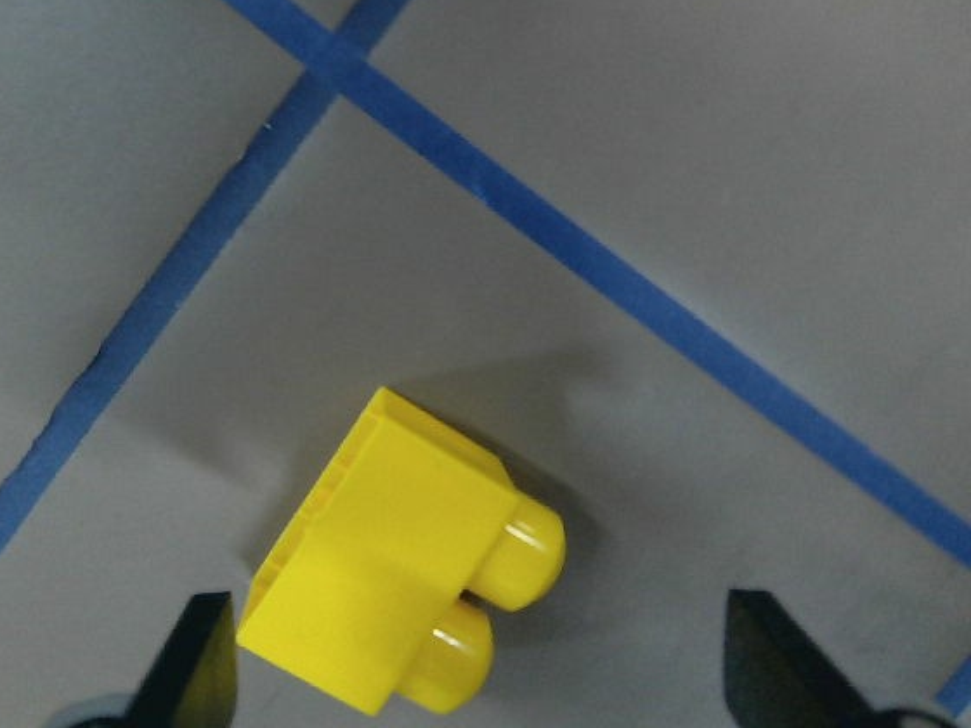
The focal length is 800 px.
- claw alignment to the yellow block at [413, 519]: 1.4 centimetres to the left and 1.0 centimetres up
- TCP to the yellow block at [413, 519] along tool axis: 1.9 centimetres
